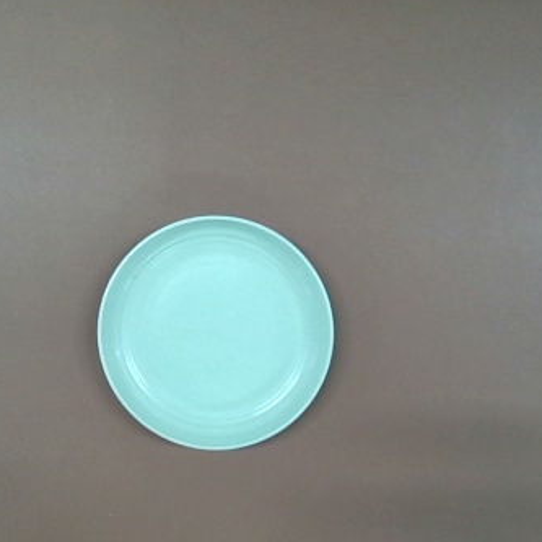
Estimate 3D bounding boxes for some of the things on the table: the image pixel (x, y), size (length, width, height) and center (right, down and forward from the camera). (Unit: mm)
1. turquoise plate: [215, 332]; [194, 193, 21]; [-48, 55, 541] mm

